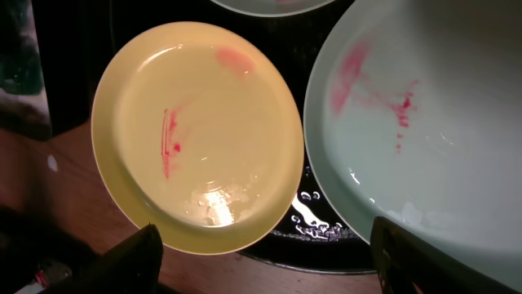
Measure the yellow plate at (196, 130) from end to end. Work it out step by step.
Actual size ≈ 18.4 cm
Edge pixels: (197, 23), (197, 254)
Size in pixels = 254 - 23 = 231 px
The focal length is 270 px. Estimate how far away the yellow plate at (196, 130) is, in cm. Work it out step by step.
Depth = focal length × actual size / size in pixels = 270 × 18.4 / 231 = 21.5 cm
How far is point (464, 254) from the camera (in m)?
0.171
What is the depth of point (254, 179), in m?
0.215
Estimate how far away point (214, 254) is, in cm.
22.0
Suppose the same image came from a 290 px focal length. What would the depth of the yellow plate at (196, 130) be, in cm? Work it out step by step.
Depth = focal length × actual size / size in pixels = 290 × 18.4 / 231 = 23.1 cm
